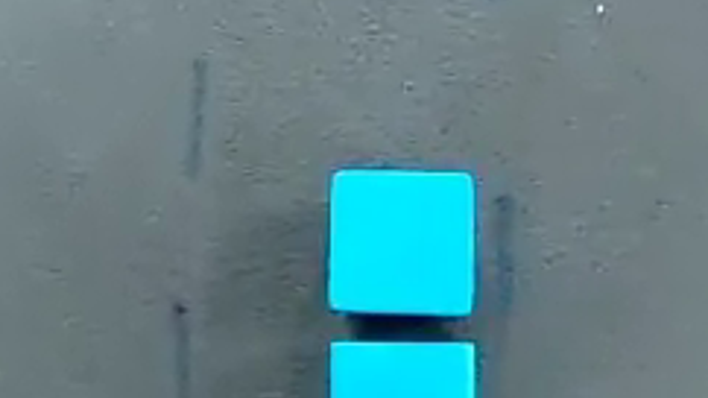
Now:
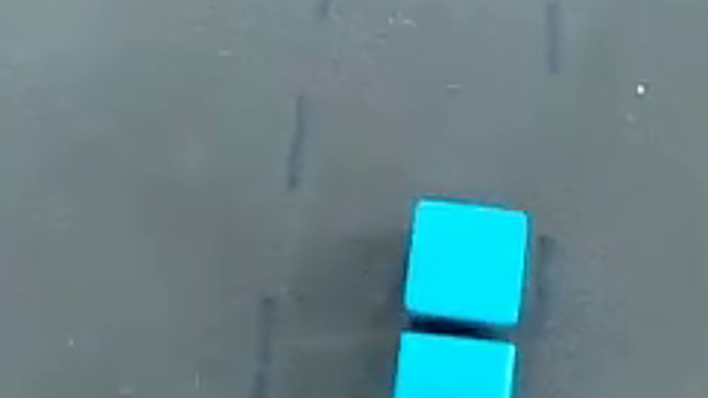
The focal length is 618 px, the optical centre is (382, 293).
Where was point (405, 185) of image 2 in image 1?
[326, 152]
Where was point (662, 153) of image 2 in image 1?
[634, 83]
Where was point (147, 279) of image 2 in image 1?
[47, 296]
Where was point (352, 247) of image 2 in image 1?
[270, 234]
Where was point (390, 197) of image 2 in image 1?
[310, 169]
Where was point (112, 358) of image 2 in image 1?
[22, 391]
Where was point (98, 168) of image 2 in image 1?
out of view
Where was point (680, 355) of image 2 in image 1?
[676, 323]
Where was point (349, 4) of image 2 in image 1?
out of view
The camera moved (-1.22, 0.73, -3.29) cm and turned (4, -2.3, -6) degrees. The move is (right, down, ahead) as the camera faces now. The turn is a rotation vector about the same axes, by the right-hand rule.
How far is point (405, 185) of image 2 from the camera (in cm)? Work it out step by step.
In image 1: (326, 152)
Lens distortion: small
Without the rotation = (326, 152) rotated by (-4, 2.3, 6) degrees = (364, 193)
Parallax in x = 364 − 405 = -41 px
Pixels from centre = 364 − 382 = -18 px
Depth = (focal length × move right − pixels from centre × move ahead) ÷ parallax = (618 × (-1.22) − (-18) × (-3.29)) ÷ (-41) = (-753.96 − 59.22) ÷ (-41) = -813.18 ÷ (-41) = 19.8 cm
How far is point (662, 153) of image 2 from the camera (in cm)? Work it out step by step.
In image 1: (634, 83)
Lens distortion: too large to triangulate
Estimated depth ≈ 19.0 cm
